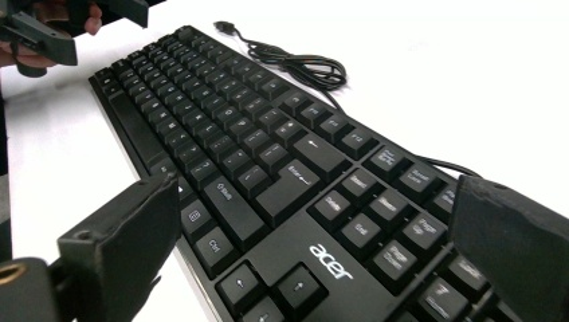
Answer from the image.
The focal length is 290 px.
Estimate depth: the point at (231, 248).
14.3 centimeters.
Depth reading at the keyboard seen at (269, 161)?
17.4 centimeters.
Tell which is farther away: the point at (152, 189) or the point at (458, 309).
The point at (458, 309).
